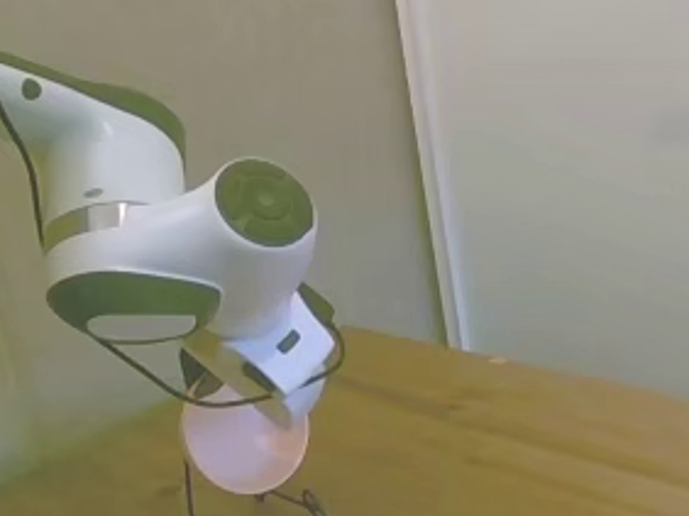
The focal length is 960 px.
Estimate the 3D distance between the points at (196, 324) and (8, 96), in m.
0.19
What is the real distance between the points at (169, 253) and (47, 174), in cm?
11.1
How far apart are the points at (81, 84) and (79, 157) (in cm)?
5.1
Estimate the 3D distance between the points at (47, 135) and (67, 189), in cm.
4.4
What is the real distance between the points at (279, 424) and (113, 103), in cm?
29.9
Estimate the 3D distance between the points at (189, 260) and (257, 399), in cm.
21.5
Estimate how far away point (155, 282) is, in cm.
61.9
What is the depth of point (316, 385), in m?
0.79
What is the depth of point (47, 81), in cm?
62.7
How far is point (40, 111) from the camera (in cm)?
62.5
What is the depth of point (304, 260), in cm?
66.5
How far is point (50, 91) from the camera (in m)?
0.62
